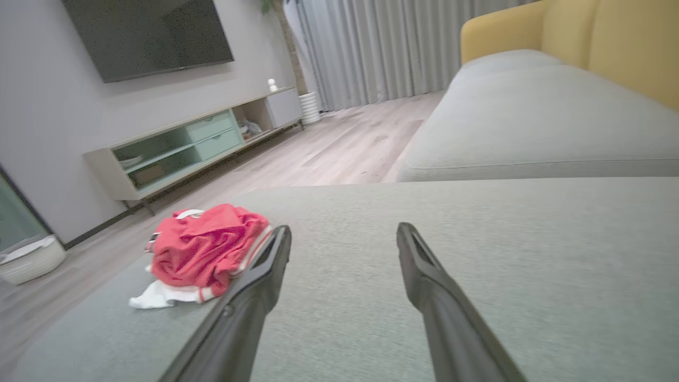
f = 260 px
- From the camera's point of view, which is nearer: the TV cabinet at (196,148) or pixel (301,252)?
- Comparing the TV cabinet at (196,148) and pixel (301,252), the smaller distance from the camera belongs to pixel (301,252).
- Would you say pixel (583,45) is behind pixel (92,255), depth-wise, from the camera's view?
- No.
- Figure out whether pixel (78,190) or pixel (240,97) is nearer the camera.
- In the comparison between pixel (240,97) and pixel (78,190), the closer to the camera is pixel (78,190).
- Okay, pixel (159,290) versus pixel (72,154): which one's closer to the camera?
- Between pixel (159,290) and pixel (72,154), the one closer to the camera is pixel (159,290).
- Estimate the distance that separates the TV cabinet at (196,148) and pixel (92,255). (in m) Round it.
- A string stretched from the TV cabinet at (196,148) to pixel (92,255) would measure 1.0 m.
